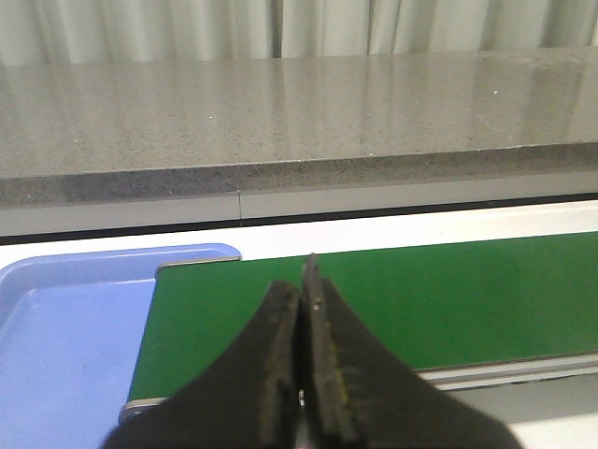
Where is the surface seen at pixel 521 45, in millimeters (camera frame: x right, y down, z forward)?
(578, -412, 1203)

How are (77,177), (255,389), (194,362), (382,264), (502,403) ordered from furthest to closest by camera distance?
1. (77,177)
2. (382,264)
3. (502,403)
4. (194,362)
5. (255,389)

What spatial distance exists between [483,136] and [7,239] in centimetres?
65.3

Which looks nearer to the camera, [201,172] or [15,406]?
[15,406]

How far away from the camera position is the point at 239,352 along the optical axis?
8.1cm

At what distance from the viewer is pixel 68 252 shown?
57.4 centimetres

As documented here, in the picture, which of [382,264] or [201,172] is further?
[201,172]

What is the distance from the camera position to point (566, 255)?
435mm

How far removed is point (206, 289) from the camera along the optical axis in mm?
406

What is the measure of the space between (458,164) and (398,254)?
0.749 feet

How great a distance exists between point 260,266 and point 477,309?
194 mm

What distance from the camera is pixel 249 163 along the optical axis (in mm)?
581

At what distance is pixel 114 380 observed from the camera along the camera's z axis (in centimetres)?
40.4

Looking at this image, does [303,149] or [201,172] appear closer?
[201,172]

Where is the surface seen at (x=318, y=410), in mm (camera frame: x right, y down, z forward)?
(3, 33, 74)

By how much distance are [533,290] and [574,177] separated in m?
0.338

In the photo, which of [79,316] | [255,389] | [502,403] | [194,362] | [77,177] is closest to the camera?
[255,389]

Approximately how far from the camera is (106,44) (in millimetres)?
1109

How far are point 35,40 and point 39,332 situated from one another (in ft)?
2.893

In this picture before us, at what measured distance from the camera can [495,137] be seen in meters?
0.641

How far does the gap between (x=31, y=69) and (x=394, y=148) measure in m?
0.885

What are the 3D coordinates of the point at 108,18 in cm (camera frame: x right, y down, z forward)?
(-44.5, -43.2, 107.6)

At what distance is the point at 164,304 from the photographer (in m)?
0.389
